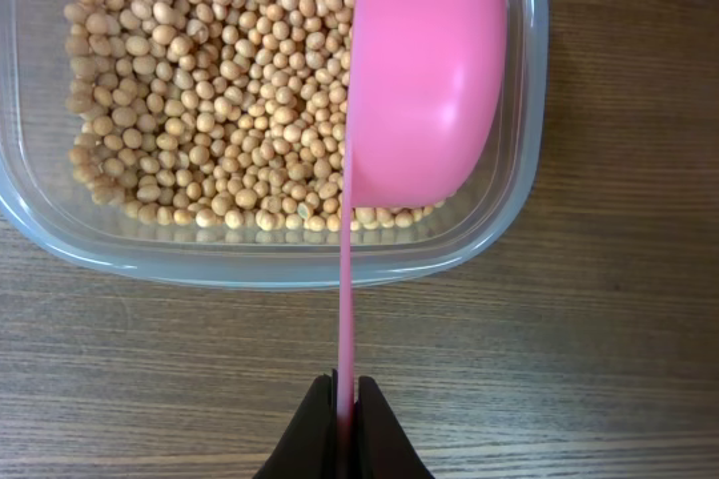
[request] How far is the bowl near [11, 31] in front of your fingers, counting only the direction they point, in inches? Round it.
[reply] 2 in
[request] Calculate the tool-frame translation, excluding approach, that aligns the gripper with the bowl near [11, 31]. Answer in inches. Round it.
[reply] left: 4 in / up: 3 in
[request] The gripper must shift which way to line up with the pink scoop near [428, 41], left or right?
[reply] right
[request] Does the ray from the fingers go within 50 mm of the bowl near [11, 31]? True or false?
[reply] false
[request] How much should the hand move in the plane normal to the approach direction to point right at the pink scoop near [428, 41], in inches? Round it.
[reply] right: 1 in / up: 3 in
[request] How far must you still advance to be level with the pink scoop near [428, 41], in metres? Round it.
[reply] 0.03 m
